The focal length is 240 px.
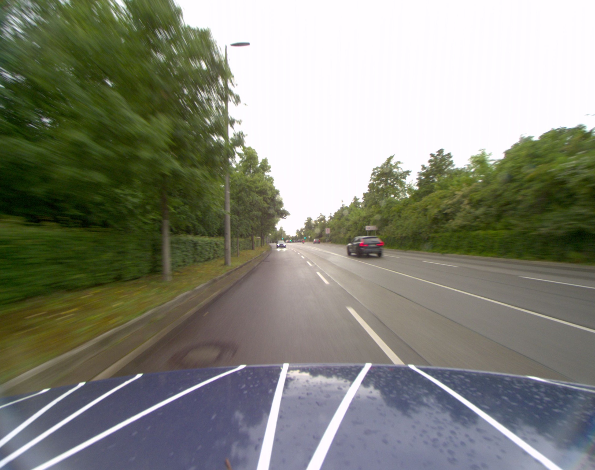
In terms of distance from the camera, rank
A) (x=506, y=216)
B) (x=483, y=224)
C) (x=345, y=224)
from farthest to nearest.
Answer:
(x=345, y=224), (x=483, y=224), (x=506, y=216)

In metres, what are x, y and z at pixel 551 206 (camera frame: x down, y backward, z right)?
(-1.42, -12.84, 12.59)

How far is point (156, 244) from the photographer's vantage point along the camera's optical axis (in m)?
7.38

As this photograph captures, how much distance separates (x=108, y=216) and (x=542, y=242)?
18662 mm

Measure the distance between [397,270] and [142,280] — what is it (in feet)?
34.9

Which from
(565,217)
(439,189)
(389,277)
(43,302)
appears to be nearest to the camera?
(43,302)

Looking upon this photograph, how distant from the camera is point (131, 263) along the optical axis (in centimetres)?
612

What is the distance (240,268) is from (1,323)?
8958 millimetres

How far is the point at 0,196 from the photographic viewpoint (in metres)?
5.87

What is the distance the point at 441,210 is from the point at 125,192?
2143 centimetres

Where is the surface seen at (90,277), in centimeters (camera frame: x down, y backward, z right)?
(88, -486, -434)

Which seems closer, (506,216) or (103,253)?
(103,253)

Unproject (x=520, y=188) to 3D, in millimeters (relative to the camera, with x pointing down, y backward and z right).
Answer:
(-2654, -14901, 12874)

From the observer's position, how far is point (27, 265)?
3670mm

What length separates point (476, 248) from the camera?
51.5 feet

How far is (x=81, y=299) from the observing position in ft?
15.4

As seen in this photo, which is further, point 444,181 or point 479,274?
point 444,181

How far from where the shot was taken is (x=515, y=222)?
43.8 ft

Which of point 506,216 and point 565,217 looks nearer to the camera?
point 565,217

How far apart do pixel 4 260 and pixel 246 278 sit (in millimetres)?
7874

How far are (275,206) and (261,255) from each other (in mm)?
7102

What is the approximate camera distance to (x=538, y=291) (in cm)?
701

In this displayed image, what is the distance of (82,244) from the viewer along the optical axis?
466cm
